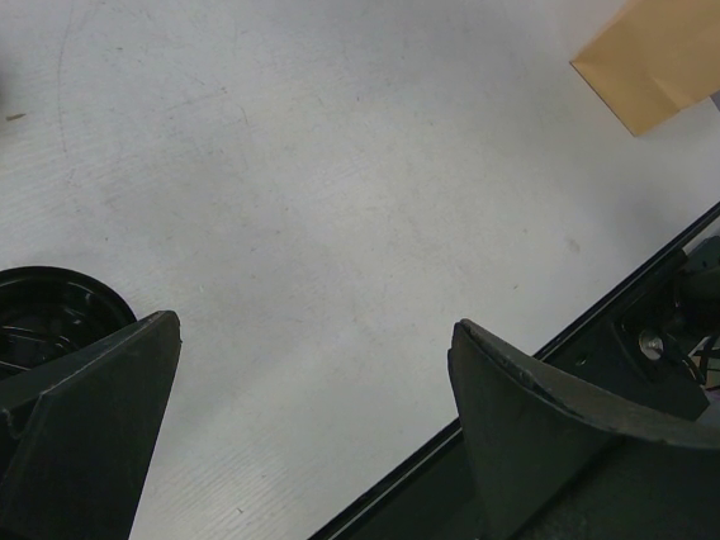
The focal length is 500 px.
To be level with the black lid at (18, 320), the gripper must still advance 5.6 centimetres.
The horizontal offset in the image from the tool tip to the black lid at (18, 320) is 15.5 centimetres left.
